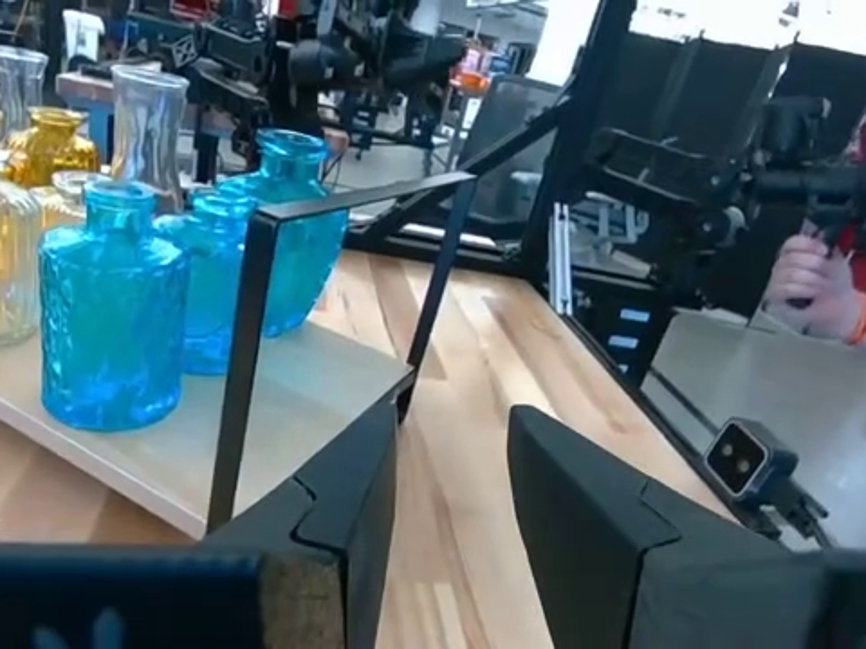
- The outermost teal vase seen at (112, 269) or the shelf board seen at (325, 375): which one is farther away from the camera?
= shelf board
